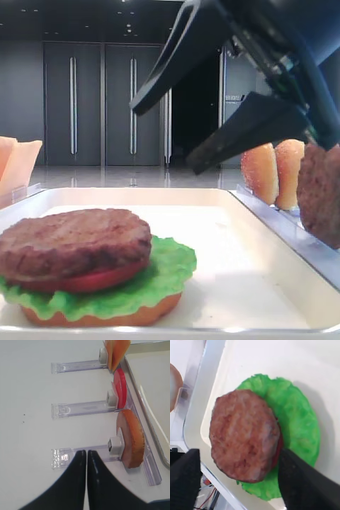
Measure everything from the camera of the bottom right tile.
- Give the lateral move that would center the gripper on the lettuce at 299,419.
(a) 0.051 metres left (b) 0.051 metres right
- b
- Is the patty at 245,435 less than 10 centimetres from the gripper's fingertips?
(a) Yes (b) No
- a
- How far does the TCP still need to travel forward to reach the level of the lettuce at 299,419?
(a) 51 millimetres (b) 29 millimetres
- a
